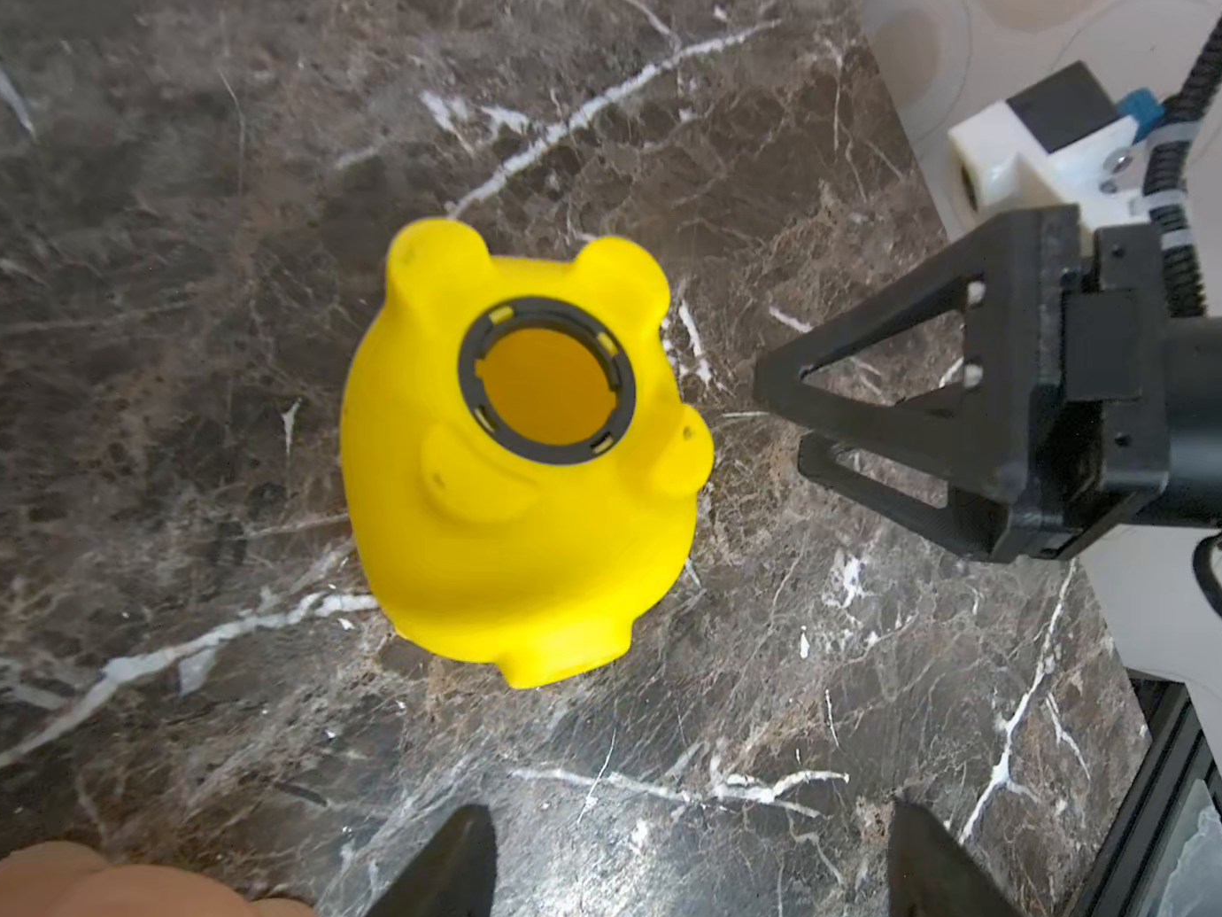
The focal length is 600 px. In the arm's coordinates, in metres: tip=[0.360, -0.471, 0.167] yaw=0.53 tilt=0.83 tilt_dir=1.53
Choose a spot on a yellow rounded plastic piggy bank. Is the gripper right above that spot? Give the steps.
Yellow rounded plastic piggy bank: pixel (507, 540)
Where the gripper would land: (482, 721)
Offset right in the picture ~ -0.018 m (measured in the arm's xy plane; from this camera angle, the point appears right of the landing spot)
Offset up in the picture ~ 0.051 m
Picture right, in the arm's axes = (cos(yaw), sin(yaw)) = (cos(0.53), sin(0.53)) = (0.863, 0.506)
Picture up, in the arm's axes = (-sin(yaw), cos(yaw)) = (-0.506, 0.863)
Move = offset right * picture right + offset up * picture up = -0.018 * (0.863, 0.506) + 0.051 * (-0.506, 0.863) = (-0.041, 0.035) m
New position = tip + move = (0.360, -0.471) + (-0.041, 0.035) = (0.319, -0.436) m
Distance to move = sqrt((-0.041)**2 + 0.035**2) = 0.054 m
Lined up (within 0.02 m)? 0.054 >= 0.02, so no
